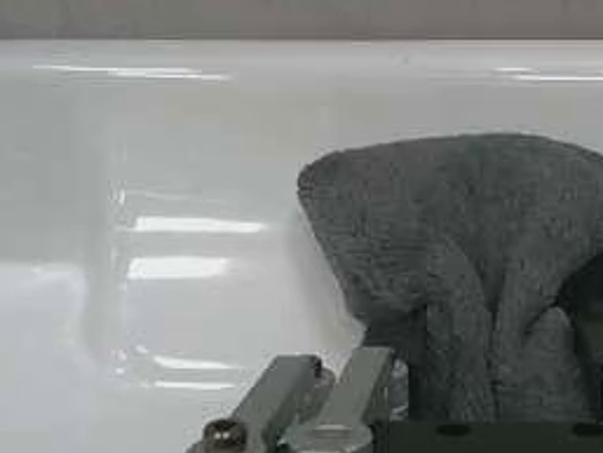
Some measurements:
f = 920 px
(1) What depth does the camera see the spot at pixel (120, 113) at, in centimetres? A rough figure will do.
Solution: 29 centimetres.
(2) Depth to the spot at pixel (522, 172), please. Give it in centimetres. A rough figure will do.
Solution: 22 centimetres.
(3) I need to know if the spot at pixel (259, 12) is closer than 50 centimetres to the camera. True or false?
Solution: True.
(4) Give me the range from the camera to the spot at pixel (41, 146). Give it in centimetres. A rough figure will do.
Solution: 29 centimetres.
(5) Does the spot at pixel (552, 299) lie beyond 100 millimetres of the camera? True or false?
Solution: True.
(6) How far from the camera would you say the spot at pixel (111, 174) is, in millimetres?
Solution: 285 millimetres.
